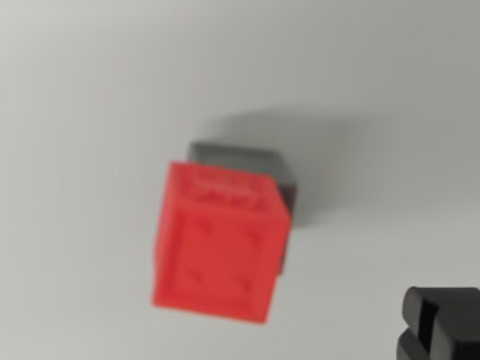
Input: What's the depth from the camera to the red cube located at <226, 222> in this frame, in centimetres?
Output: about 29.9 cm
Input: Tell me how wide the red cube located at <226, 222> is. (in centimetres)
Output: about 5.7 cm
